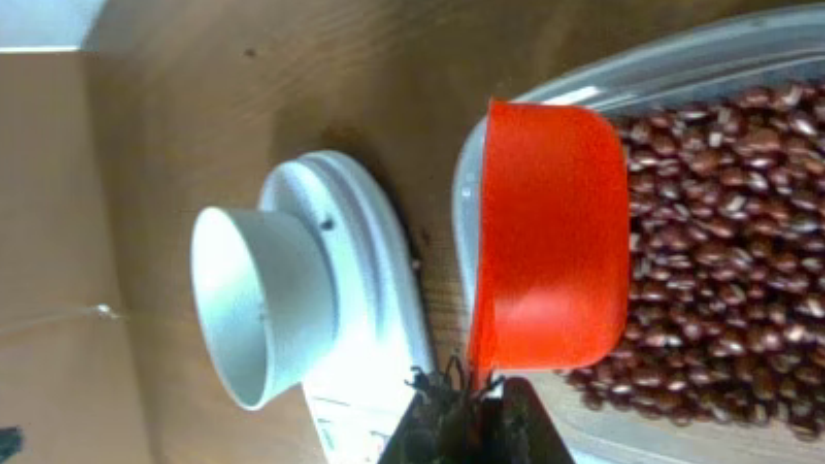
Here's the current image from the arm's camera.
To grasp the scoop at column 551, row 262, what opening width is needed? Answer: I'd say 2.8 cm.
